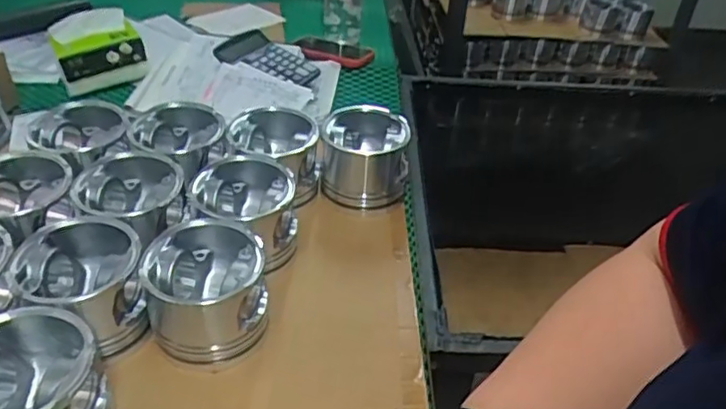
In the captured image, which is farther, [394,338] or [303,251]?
[303,251]

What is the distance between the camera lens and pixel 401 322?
0.674 metres

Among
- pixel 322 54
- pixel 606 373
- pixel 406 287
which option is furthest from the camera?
pixel 322 54

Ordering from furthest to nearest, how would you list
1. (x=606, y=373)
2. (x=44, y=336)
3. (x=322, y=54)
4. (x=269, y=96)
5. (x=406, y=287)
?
(x=322, y=54), (x=269, y=96), (x=406, y=287), (x=44, y=336), (x=606, y=373)

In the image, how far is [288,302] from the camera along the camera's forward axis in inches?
26.54

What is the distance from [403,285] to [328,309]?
10.1 centimetres

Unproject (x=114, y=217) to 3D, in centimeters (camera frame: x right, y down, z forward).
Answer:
(-25.5, 1.4, 61.9)

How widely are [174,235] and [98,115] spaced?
0.908 ft

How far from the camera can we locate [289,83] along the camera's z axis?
42.68 inches

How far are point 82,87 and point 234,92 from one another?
0.256m

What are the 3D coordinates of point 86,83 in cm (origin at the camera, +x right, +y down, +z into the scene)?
(-46.6, -20.4, 101.8)

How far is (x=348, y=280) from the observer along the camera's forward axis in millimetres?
717

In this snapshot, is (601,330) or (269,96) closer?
(601,330)

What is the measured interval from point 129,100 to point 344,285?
57.5 centimetres

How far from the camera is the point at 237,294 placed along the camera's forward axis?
547 millimetres

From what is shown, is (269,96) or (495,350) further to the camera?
(269,96)

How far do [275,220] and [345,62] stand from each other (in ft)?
2.749

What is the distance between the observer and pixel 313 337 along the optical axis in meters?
0.648

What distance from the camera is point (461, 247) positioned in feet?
6.675

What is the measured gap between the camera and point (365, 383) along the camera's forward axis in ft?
1.956

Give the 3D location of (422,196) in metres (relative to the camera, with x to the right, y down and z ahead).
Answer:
(0.113, -0.016, 1.149)

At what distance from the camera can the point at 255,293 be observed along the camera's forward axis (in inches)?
23.83

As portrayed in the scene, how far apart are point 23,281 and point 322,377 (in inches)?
11.63
